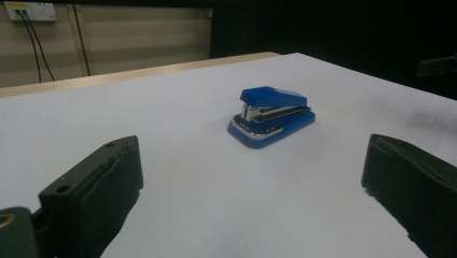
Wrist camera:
will need to grip the blue stapler at (276, 114), how wide is it
Don't use digits.
Seven centimetres.
I'd like the real length of the blue stapler at (276, 114), please. Don't use digits.
Eleven centimetres.
If I'm looking through this camera, how far away is the blue stapler at (276, 114)? Don't use digits.
Thirty centimetres.
